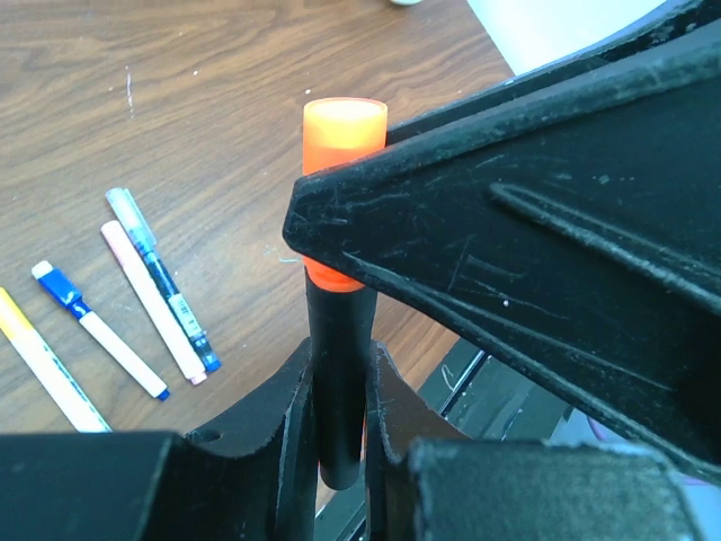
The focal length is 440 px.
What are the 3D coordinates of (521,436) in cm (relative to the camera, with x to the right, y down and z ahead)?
(15.5, 16.4, 44.2)

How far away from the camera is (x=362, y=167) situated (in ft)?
0.233

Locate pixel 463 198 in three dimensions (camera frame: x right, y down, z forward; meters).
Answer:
(0.015, -0.012, 0.068)

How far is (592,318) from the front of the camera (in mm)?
70

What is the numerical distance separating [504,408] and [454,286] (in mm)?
414

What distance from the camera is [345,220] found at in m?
0.075

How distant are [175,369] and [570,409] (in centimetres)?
42.5

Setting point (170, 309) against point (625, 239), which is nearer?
point (625, 239)

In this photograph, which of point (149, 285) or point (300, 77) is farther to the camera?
point (300, 77)

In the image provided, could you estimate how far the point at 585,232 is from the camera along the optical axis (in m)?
0.064

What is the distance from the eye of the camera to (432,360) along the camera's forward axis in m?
0.417

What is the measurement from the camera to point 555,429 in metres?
0.475

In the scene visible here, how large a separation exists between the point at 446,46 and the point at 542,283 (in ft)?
1.957

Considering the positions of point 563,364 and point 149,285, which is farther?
point 149,285

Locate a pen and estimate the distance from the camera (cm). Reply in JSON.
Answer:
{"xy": [336, 393], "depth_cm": 10.7}

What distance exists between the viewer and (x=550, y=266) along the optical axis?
0.224ft

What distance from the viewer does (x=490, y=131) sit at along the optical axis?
0.207 ft
